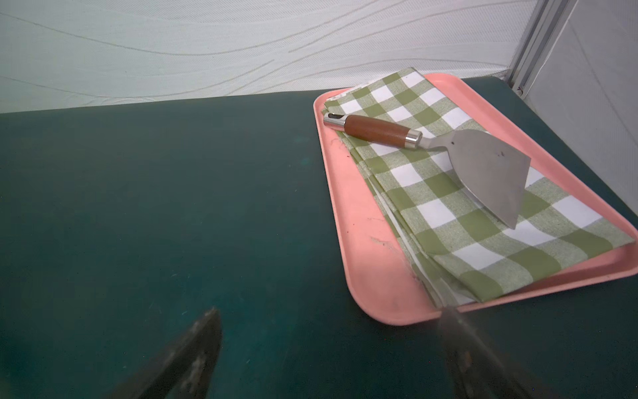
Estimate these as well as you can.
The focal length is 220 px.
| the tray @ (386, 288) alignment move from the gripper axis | 1.8 inches right and 1.8 inches down |
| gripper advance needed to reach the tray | 2.3 inches |
